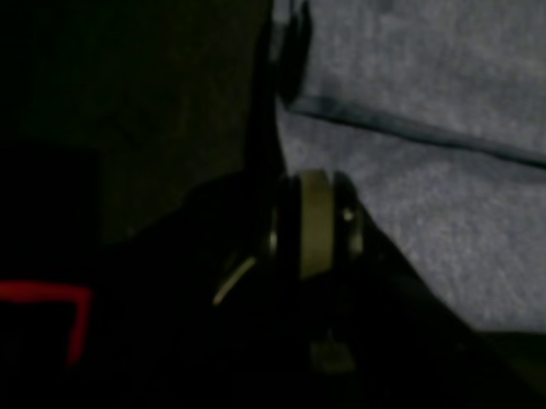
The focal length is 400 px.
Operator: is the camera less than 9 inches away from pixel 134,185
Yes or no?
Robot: yes
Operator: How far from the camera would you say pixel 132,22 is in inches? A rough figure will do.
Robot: 5
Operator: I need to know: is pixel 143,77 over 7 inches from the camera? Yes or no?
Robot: no
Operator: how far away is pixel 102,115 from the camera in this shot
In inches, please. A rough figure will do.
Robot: 5
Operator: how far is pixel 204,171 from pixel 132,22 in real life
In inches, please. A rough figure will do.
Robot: 2
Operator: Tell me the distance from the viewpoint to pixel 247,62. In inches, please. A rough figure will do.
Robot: 6
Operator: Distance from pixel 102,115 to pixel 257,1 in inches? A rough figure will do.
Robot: 3
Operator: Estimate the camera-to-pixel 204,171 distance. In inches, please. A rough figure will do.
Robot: 5
